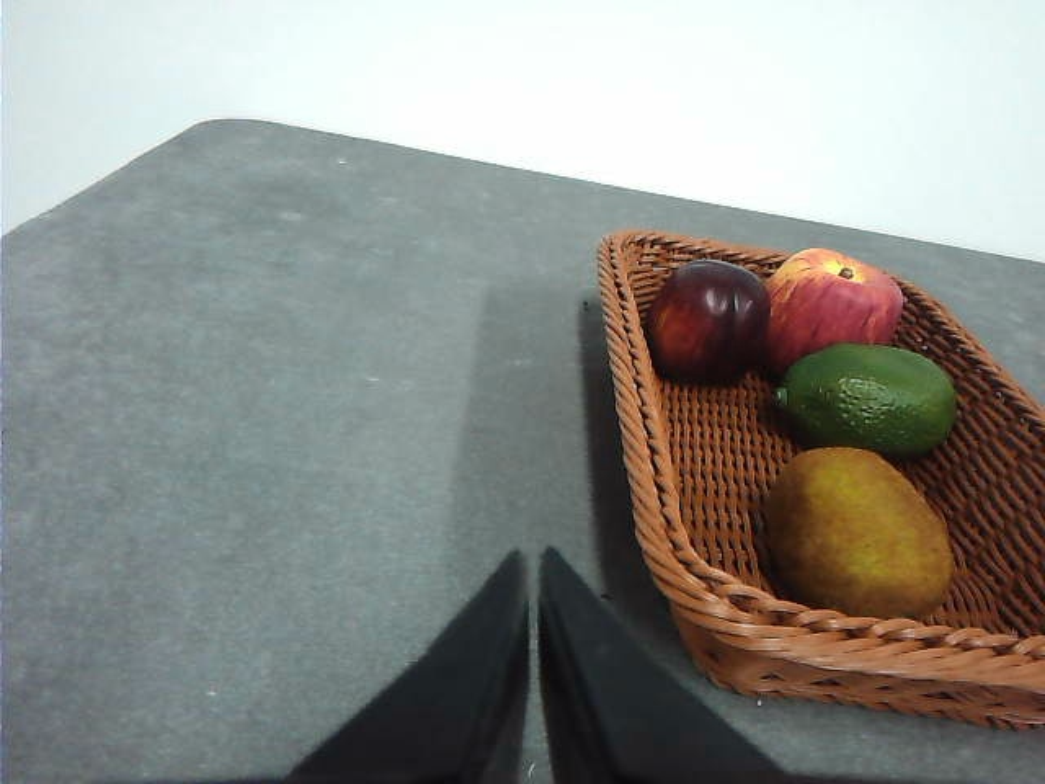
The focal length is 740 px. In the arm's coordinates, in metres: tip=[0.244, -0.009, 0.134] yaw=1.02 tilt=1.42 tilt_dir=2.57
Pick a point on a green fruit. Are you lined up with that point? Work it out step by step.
Green fruit: at (884, 399)
Spot straight below the gripper: below the image
Error right in the image ≈ 0.166 m
Error up in the image ≈ 0.197 m
Image right, in the arm's axes = (cos(yaw), sin(yaw)) = (cos(1.02), sin(1.02)) = (0.523, 0.852)
Image up, in the arm's axes = (-sin(yaw), cos(yaw)) = (-0.852, 0.523)
Move = error right × image right + error up × image up = 0.166 × (0.523, 0.852) + 0.197 × (-0.852, 0.523) = (-0.081, 0.244) m
Target = tip + move = (0.244, -0.009) + (-0.081, 0.244) = (0.163, 0.235) m
Distance to move = √((-0.081)² + 0.244²) = 0.257 m
Lined up (within 0.02 m)? 0.257 ≥ 0.02, so no
